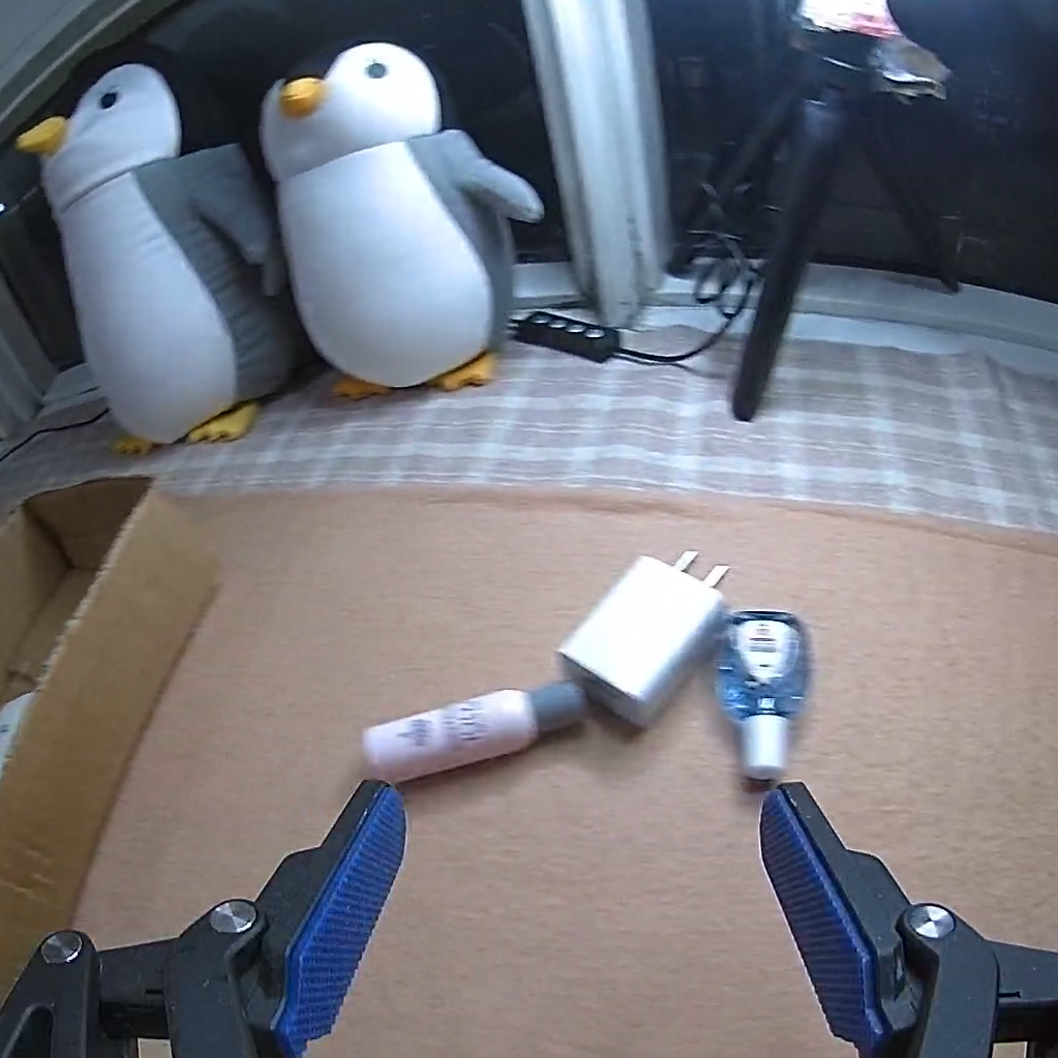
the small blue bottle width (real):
2.8 centimetres
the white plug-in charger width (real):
3.8 centimetres
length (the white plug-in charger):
5.3 centimetres
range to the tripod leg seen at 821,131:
20.0 centimetres
